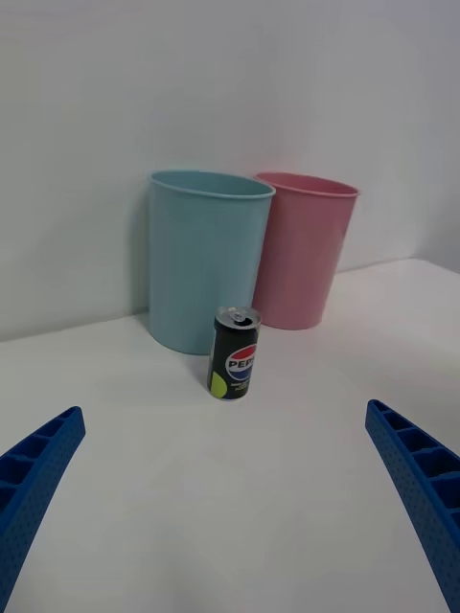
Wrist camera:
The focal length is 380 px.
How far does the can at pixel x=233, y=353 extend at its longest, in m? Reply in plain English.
The length of the can at pixel x=233, y=353 is about 0.111 metres.

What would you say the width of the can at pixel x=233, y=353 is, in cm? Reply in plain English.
The real width of the can at pixel x=233, y=353 is roughly 4.9 centimetres.

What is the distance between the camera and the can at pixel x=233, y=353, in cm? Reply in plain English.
The distance from the camera to the can at pixel x=233, y=353 is 41.5 centimetres.

